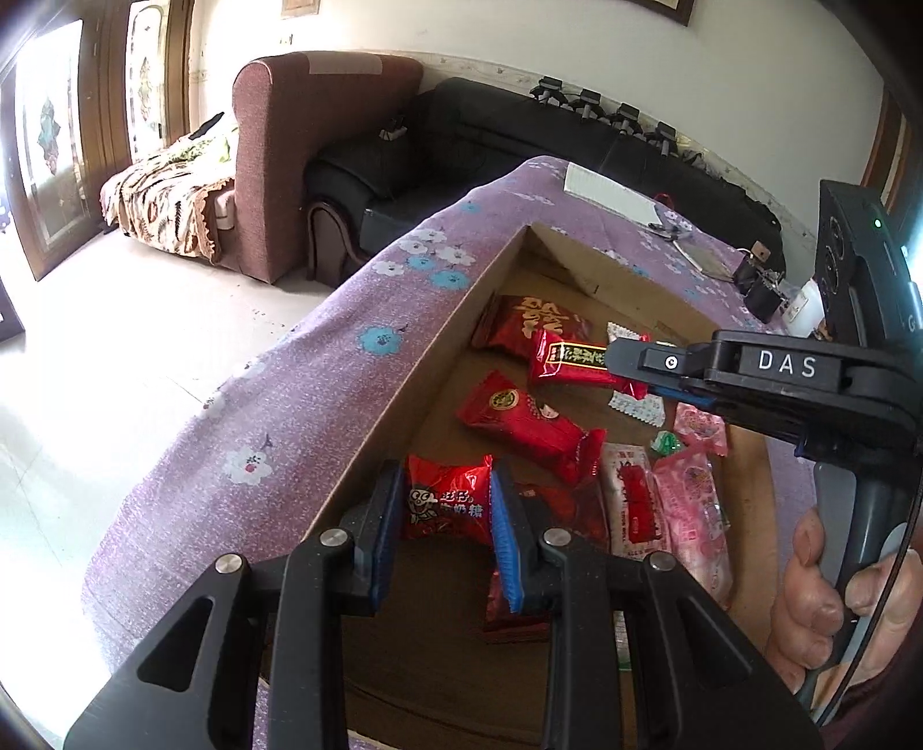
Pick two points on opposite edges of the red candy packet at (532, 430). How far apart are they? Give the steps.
Actual size ≈ 2.5 cm
Endpoints: (520, 454), (547, 405)
Apparent size = √((547 - 520)² + (454 - 405)²) = 56 px
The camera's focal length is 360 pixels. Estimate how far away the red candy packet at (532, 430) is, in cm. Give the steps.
Depth = focal length × actual size / apparent size = 360 × 2.5 / 56 = 16.1 cm
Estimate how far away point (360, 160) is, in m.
1.069
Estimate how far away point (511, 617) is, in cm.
10.1
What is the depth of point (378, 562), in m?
0.072
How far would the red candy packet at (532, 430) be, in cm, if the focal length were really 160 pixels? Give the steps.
Depth = focal length × actual size / apparent size = 160 × 2.5 / 56 = 7.1 cm
